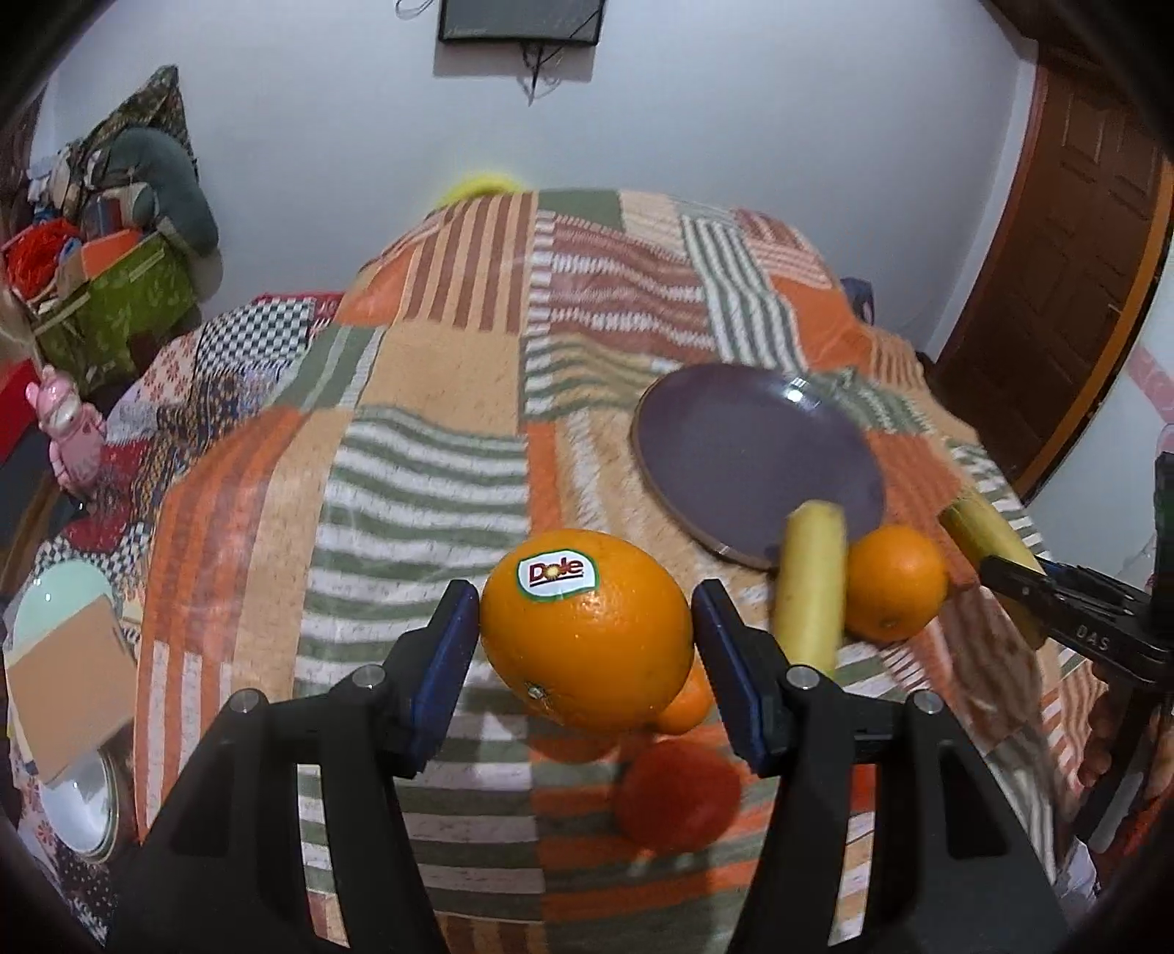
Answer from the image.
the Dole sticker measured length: 1.8 centimeters
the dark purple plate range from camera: 31.0 centimeters
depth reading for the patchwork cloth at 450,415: 30.8 centimeters
